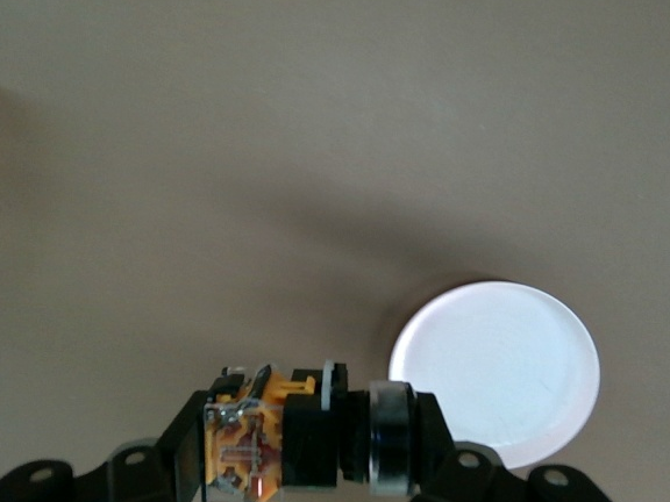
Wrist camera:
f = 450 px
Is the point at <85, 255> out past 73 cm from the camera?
no
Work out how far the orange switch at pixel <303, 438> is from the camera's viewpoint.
13.3 cm
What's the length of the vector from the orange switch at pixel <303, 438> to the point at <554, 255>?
33.2 cm
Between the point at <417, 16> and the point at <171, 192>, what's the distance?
26.3 cm
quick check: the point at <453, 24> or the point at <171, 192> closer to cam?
the point at <453, 24>
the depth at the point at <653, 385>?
40.4 cm
